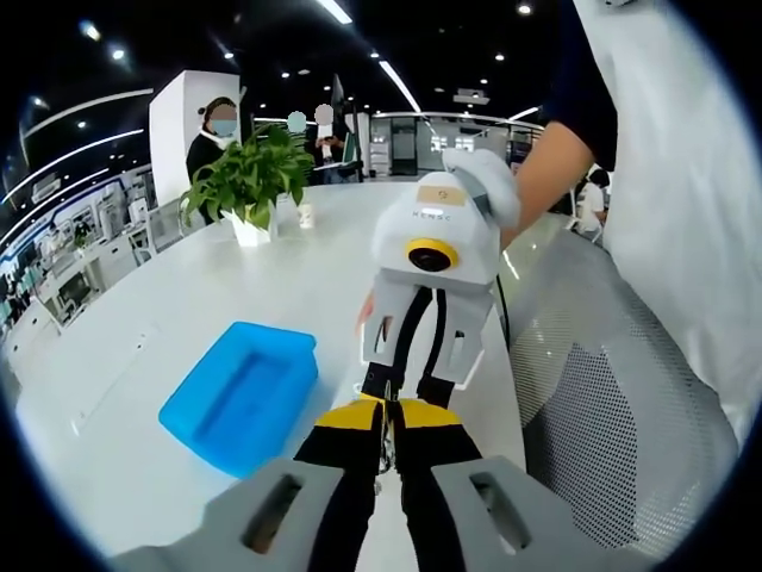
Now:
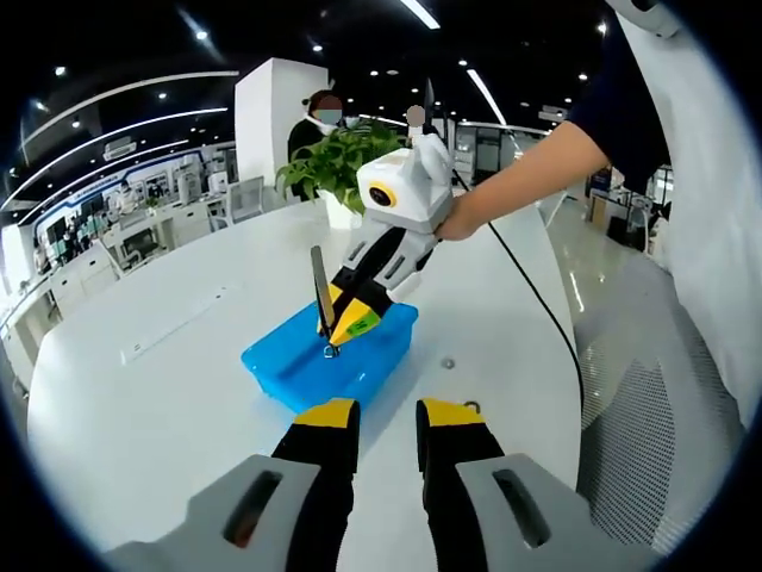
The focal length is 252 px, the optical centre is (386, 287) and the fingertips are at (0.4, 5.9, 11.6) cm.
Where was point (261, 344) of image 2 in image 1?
[176, 397]
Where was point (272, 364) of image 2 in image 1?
[188, 418]
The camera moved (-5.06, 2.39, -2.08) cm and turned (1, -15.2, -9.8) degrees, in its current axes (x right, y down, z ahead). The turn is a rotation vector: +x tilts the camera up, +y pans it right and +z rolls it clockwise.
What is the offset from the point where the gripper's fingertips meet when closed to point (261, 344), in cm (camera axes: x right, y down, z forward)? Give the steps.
In image 1: (176, 397)
Lens distortion: too large to triangulate
Estimated depth ≈ 23.4 cm
Right of the camera ≈ -13.0 cm
Down from the camera ≈ 6.0 cm
From the fingertips = (right, down, depth) - fingertips = (-13.0, 6.0, 23.4) - (0.4, 5.9, 11.6) = (-13.4, 0.1, 11.8) cm
Between the fingers? no
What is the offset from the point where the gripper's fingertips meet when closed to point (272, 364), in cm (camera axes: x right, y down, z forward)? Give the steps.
In image 1: (188, 418)
Lens distortion: too large to triangulate
Estimated depth ≈ 24.8 cm
Right of the camera ≈ -12.6 cm
Down from the camera ≈ 8.5 cm
From the fingertips = (right, down, depth) - fingertips = (-12.6, 8.5, 24.8) - (0.4, 5.9, 11.6) = (-13.0, 2.6, 13.2) cm
Between the fingers? no
